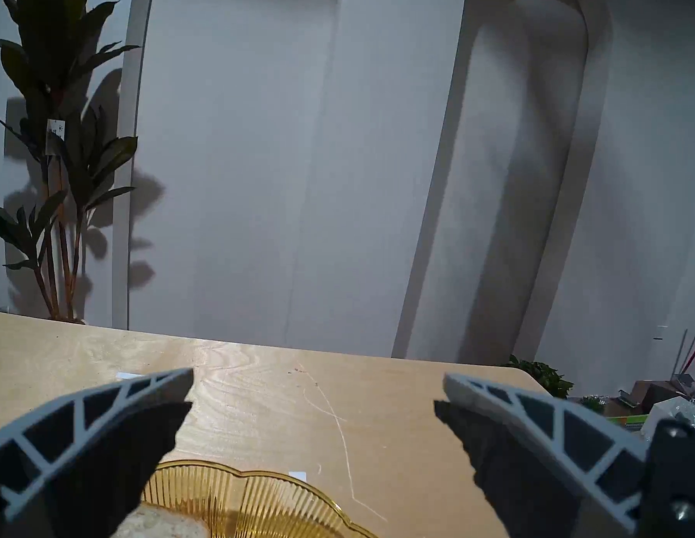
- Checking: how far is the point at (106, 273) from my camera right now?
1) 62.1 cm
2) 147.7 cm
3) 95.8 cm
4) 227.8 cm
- 2
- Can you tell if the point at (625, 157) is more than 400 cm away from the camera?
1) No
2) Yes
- 1
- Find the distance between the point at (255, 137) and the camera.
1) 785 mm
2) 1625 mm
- 2
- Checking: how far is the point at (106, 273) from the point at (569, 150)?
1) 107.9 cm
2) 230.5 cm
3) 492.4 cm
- 2
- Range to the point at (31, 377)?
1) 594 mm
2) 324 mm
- 2
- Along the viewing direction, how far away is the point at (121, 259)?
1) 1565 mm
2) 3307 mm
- 1
